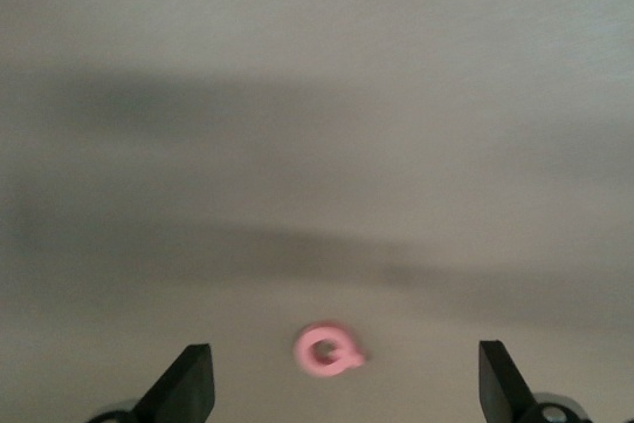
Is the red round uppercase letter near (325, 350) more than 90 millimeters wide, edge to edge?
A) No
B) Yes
A) No
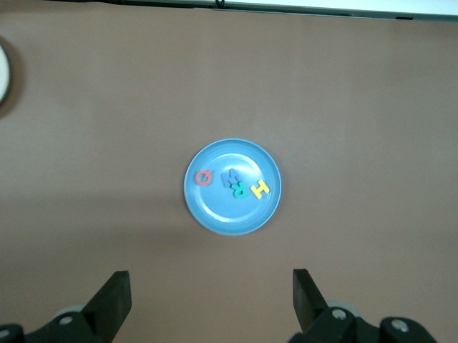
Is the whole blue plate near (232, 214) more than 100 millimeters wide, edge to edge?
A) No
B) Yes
B) Yes
